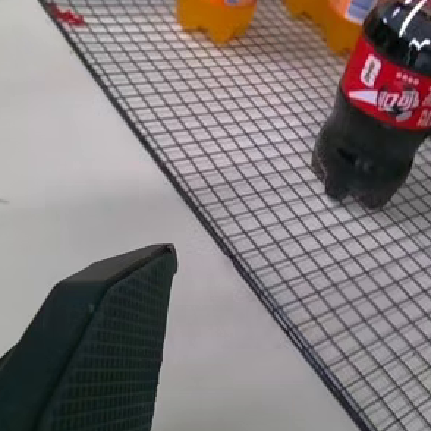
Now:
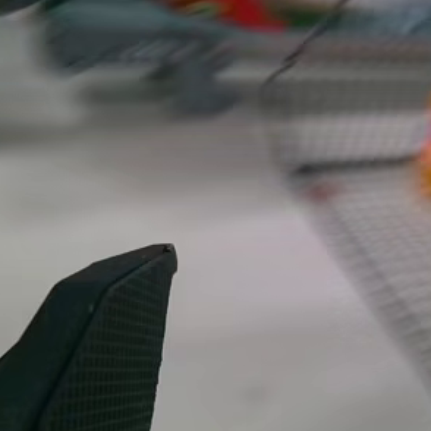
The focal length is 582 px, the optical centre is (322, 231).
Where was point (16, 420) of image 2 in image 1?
on the gripper
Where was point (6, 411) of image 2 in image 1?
on the gripper
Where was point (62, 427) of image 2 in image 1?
on the gripper
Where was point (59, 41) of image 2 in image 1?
out of view
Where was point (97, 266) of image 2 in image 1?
on the gripper
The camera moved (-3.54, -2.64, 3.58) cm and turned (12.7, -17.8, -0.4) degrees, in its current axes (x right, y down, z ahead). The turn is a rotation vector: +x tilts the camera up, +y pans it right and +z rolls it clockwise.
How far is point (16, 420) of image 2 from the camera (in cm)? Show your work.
Same point in image 1: it moves with the camera, so can't triangulate
Depth by eye ~ 5.7 cm
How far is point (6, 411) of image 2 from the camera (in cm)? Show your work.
Same point in image 1: it moves with the camera, so can't triangulate
Depth by eye ~ 5.8 cm
